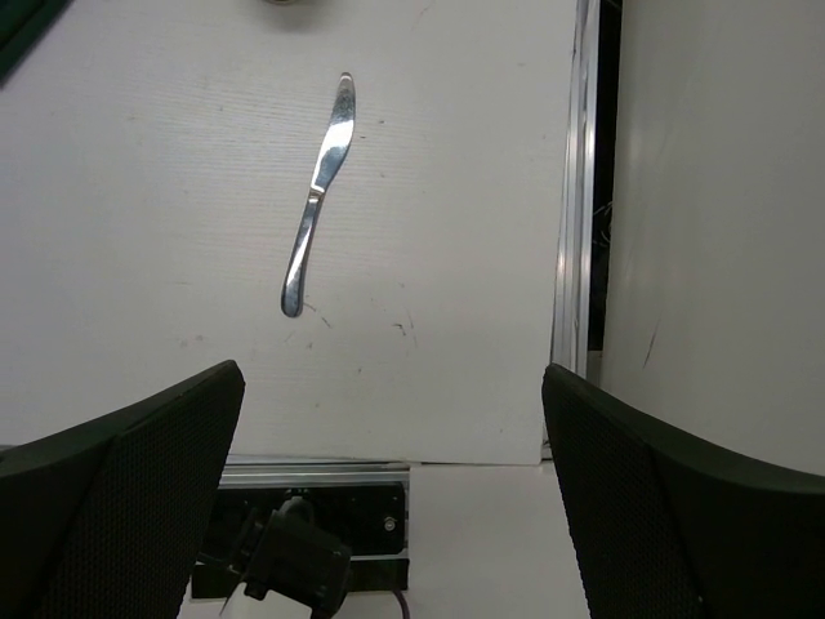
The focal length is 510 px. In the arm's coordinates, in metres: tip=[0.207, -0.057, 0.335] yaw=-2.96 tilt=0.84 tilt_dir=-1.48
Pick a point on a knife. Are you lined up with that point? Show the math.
Knife: at (337, 142)
Spot straight below the gripper: (371, 317)
Error right in the image ≈ -0.033 m
Error up in the image ≈ 0.159 m
Image right, in the arm's axes = (cos(yaw), sin(yaw)) = (cos(-2.96), sin(-2.96)) = (-0.984, -0.181)
Image up, in the arm's axes = (-sin(yaw), cos(yaw)) = (0.181, -0.984)
Move = error right × image right + error up × image up = -0.033 × (-0.984, -0.181) + 0.159 × (0.181, -0.984) = (0.061, -0.150) m
Target = tip + move = (0.207, -0.057) + (0.061, -0.150) = (0.268, -0.207) m
Length of the move = √(0.061² + (-0.150)²) = 0.162 m
Lined up (within 0.02 m)? 0.162 ≥ 0.02, so no
